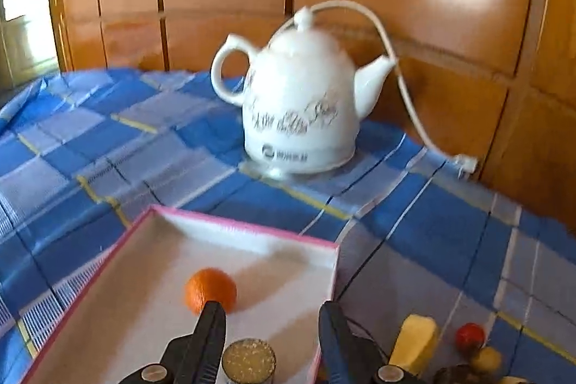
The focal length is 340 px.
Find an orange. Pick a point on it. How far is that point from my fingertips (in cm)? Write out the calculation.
Where the fingertips would meet: pixel (274, 312), depth ≈ 12.9 cm
Orange: pixel (210, 283), depth ≈ 23.8 cm
Forward = object depth - fingertip depth = 23.8 - 12.9 = 10.9 cm
Right of the fingertips ≈ -4.5 cm
Down from the fingertips ≈ 0.9 cm
Total distance = √(forward² + right² + down²) = √(10.9² + (-4.5)² + 0.9²) = 11.8 cm
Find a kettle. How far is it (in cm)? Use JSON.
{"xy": [304, 99], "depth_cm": 33.9}
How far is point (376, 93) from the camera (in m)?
0.355
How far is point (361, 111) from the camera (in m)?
0.367
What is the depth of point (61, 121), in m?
0.574
